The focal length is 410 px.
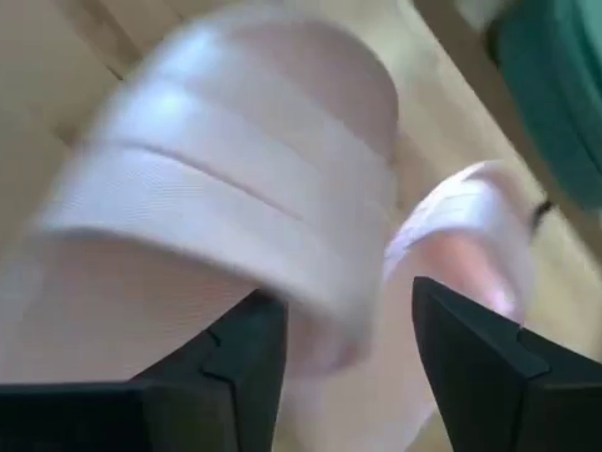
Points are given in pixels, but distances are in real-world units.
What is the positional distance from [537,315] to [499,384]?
33.2 cm

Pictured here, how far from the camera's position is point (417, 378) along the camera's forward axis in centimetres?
26.3

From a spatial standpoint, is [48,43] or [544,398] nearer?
[544,398]

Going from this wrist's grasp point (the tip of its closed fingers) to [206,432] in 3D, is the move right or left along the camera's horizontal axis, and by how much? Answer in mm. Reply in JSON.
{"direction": "left", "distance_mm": 27}

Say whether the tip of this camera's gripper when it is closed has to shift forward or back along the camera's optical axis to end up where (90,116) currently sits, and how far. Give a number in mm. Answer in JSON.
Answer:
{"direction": "forward", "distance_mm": 102}

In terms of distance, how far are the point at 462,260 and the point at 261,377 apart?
0.247 m

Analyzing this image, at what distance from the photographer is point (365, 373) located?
24.8 cm

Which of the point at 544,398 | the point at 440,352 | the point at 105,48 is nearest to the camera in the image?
the point at 544,398

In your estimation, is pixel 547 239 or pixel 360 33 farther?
pixel 547 239

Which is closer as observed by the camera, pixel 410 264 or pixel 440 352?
pixel 440 352

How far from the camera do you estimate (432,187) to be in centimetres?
31.3

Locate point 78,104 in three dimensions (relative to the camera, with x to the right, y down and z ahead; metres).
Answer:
(-0.111, -0.061, 0.209)

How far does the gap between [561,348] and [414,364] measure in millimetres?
211

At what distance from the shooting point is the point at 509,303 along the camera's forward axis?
0.296 meters

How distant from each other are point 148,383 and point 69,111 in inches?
8.26

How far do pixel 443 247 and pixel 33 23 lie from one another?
0.270 metres

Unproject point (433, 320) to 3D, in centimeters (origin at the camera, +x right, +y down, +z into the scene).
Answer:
(3.0, 2.1, 9.0)

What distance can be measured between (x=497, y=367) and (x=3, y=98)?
8.99 inches

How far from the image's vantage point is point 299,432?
0.730 ft

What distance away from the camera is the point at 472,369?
0.074 metres

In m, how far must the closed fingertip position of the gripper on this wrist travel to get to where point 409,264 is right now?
0.169

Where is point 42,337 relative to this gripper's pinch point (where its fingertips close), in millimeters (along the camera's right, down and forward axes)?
(-127, 29, 71)

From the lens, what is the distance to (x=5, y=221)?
0.606 ft

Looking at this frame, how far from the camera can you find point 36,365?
17.7 centimetres

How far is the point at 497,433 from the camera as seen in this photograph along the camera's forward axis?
0.216ft

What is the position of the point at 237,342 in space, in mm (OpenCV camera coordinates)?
(-10, 19, 69)

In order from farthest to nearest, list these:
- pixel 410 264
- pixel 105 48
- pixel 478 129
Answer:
pixel 478 129
pixel 410 264
pixel 105 48
